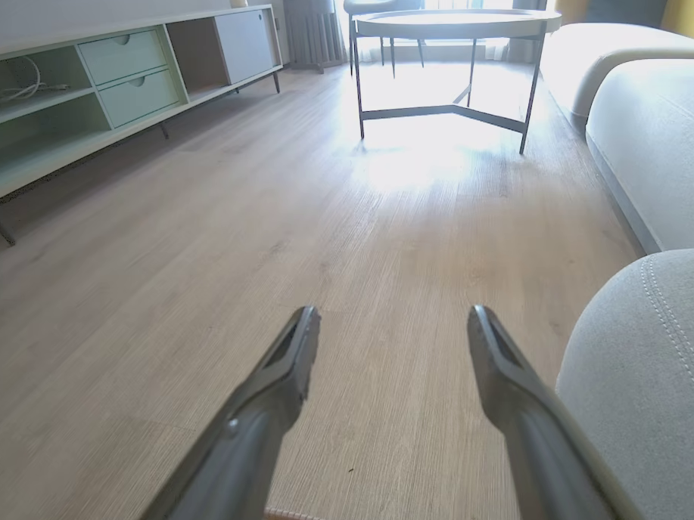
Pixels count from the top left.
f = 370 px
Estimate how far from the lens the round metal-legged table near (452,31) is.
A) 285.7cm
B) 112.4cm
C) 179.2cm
B)
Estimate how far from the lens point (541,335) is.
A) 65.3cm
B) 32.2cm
A)
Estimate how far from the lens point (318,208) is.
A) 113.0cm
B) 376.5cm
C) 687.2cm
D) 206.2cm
A)
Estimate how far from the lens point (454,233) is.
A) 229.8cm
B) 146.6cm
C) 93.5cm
C)
